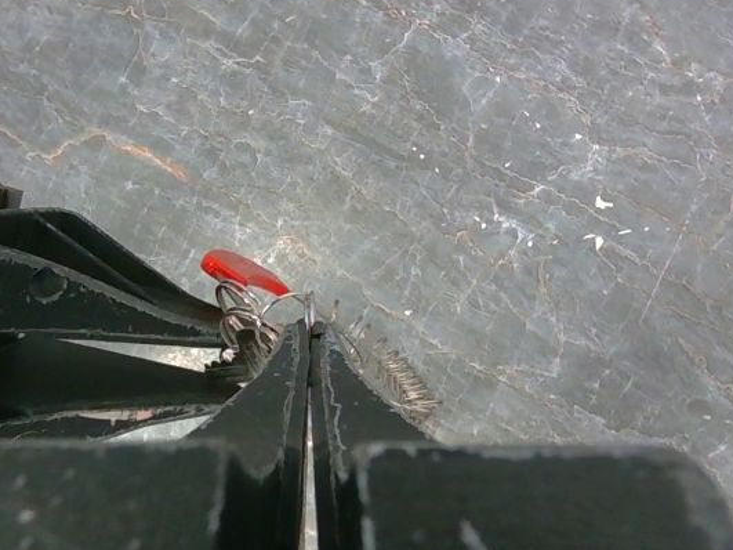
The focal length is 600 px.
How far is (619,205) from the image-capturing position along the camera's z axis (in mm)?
392

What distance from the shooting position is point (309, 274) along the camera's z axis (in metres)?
0.396

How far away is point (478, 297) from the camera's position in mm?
390

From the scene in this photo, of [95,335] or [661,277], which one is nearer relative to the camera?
[95,335]

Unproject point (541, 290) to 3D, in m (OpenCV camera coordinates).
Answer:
(0.110, 0.010, 0.389)

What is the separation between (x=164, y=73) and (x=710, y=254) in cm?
38.1

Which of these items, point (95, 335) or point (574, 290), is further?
point (574, 290)

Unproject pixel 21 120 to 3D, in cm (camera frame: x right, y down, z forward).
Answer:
(-25.3, -11.3, 41.6)

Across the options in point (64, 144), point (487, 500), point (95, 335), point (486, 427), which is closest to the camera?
point (487, 500)

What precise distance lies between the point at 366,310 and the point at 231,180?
0.421ft

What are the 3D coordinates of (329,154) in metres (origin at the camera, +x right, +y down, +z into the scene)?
(-0.026, -0.082, 0.403)

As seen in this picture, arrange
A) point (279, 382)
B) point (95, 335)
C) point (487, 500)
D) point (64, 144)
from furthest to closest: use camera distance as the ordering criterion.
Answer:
point (64, 144) → point (95, 335) → point (279, 382) → point (487, 500)

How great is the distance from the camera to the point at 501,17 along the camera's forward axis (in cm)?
40.6

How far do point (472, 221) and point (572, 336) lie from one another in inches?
3.73

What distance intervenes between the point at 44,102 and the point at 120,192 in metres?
0.093

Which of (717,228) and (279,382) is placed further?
(717,228)

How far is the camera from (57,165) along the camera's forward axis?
1.350 feet

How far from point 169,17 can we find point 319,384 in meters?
0.399

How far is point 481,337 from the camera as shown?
1.272 feet

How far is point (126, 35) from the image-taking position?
41.8cm

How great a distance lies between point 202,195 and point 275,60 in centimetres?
10.7

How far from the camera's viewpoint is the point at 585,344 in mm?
384

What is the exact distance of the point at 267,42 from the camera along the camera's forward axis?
412 millimetres
